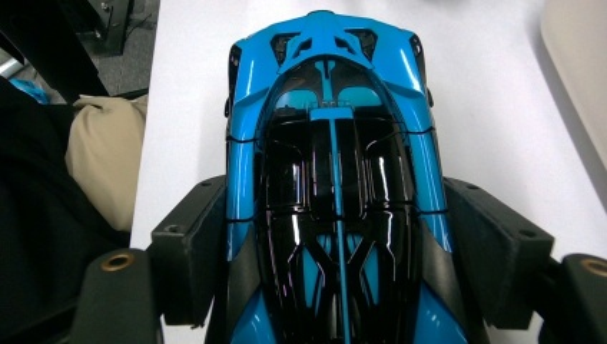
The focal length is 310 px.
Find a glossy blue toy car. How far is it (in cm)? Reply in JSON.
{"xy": [335, 205], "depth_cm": 7.7}
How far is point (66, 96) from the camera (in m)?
0.430
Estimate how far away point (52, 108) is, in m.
0.292
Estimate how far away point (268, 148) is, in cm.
8.3
